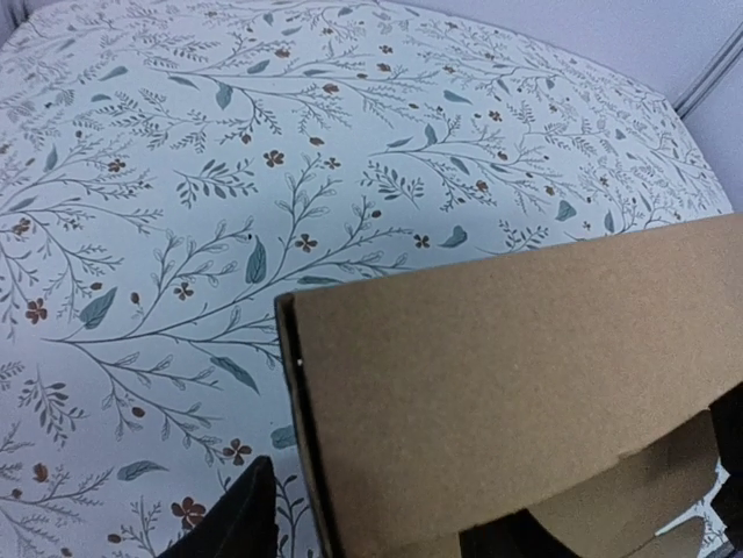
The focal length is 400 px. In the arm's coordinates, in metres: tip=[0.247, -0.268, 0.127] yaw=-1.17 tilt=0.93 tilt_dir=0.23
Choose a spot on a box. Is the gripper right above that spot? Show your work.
Box: pixel (532, 392)
Going straight down, the gripper lands at: (369, 478)
Error right in the picture ≈ 0.022 m
Error up in the picture ≈ 0.016 m
Picture right, in the arm's axes = (cos(yaw), sin(yaw)) = (cos(-1.17), sin(-1.17)) = (0.390, -0.921)
Picture up, in the arm's axes = (-sin(yaw), cos(yaw)) = (0.921, 0.390)
Move = error right * picture right + error up * picture up = 0.022 * (0.390, -0.921) + 0.016 * (0.921, 0.390) = (0.023, -0.014) m
Target = tip + move = (0.247, -0.268) + (0.023, -0.014) = (0.270, -0.282) m
Length of the move = sqrt(0.023^2 + (-0.014)^2) = 0.027 m
Lined up (within 0.02 m)? 0.027 >= 0.02, so no
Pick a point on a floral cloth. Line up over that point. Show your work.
Floral cloth: pixel (210, 157)
Going straight down, the gripper lands at: (369, 478)
Error right in the picture ≈ -0.097 m
Error up in the picture ≈ 0.213 m
Picture right, in the arm's axes = (cos(yaw), sin(yaw)) = (cos(-1.17), sin(-1.17)) = (0.390, -0.921)
Picture up, in the arm's axes = (-sin(yaw), cos(yaw)) = (0.921, 0.390)
Move = error right * picture right + error up * picture up = -0.097 * (0.390, -0.921) + 0.213 * (0.921, 0.390) = (0.158, 0.172) m
Target = tip + move = (0.247, -0.268) + (0.158, 0.172) = (0.405, -0.096) m
Length of the move = sqrt(0.158^2 + 0.172^2) = 0.234 m
Already lined up (within 0.02 m)? 0.234 >= 0.02, so no
